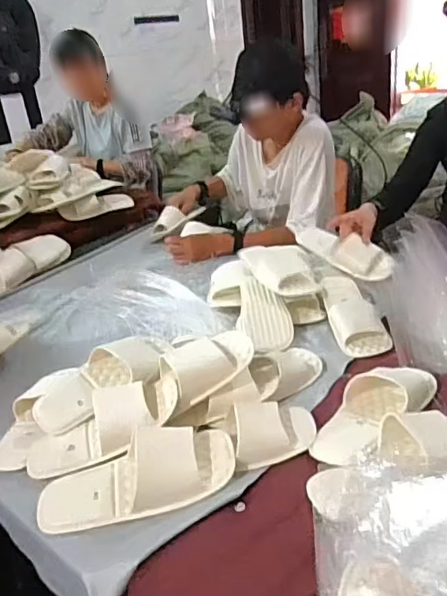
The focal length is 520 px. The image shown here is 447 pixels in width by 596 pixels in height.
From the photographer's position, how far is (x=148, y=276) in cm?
131.1

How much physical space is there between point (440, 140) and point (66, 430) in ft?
3.89

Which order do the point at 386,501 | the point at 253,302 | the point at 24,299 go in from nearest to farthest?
the point at 386,501, the point at 253,302, the point at 24,299

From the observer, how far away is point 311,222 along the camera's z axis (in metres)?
1.45

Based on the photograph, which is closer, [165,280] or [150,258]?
[165,280]

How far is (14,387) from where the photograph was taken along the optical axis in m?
0.98

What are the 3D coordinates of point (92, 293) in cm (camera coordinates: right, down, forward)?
(-31.8, -1.1, 127.3)

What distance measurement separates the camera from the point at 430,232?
1.01 metres

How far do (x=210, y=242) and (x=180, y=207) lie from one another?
0.925ft

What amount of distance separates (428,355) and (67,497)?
2.053 feet

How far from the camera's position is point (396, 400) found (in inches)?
31.50

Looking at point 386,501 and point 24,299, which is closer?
point 386,501

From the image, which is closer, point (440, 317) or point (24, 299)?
point (440, 317)

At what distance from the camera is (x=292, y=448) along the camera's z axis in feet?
2.37

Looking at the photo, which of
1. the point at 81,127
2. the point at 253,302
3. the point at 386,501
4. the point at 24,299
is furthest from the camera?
the point at 81,127

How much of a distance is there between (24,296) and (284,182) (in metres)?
0.81

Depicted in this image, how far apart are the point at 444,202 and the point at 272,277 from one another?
0.65 meters

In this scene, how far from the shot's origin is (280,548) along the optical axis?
0.59 m

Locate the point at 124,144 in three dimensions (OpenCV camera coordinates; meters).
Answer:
(-0.416, -0.649, 2.198)

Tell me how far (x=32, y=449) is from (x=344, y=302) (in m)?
0.63

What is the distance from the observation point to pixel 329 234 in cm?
120.1

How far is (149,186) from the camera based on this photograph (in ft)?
7.76

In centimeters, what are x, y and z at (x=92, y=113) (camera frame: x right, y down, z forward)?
(-56.2, -79.2, 223.6)
